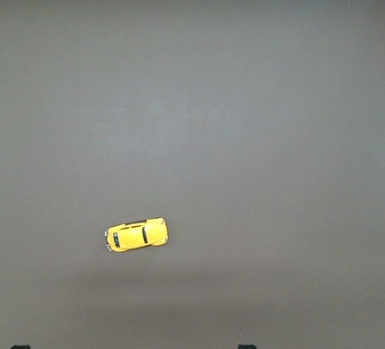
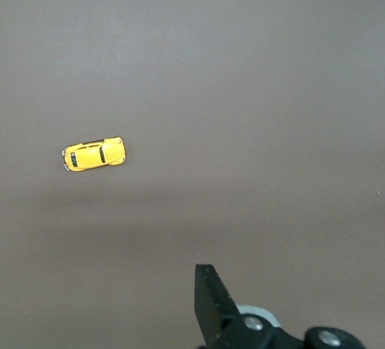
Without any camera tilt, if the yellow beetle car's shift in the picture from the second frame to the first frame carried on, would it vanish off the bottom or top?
bottom

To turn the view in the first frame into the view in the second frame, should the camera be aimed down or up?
down

